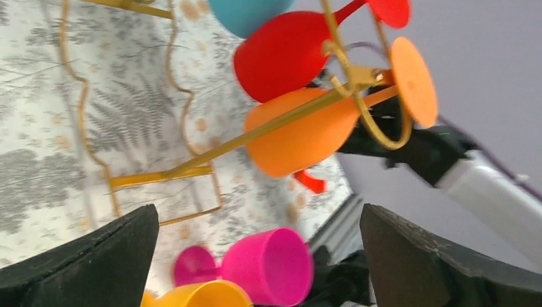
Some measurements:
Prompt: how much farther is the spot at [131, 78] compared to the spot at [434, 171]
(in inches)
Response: 2.6 inches

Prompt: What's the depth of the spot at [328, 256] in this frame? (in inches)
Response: 27.7 inches

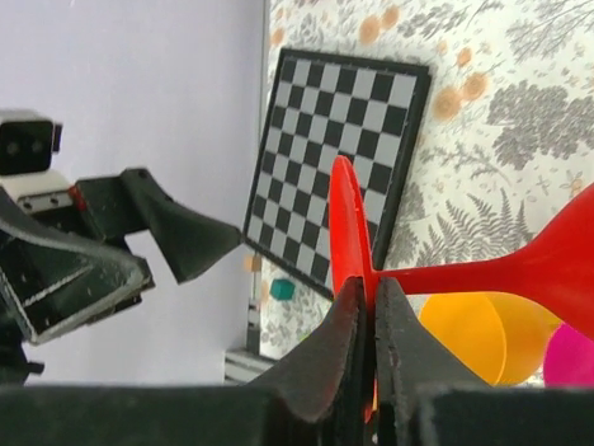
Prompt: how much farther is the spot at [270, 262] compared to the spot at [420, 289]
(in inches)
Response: 27.4 inches

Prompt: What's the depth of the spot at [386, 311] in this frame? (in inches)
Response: 4.4 inches

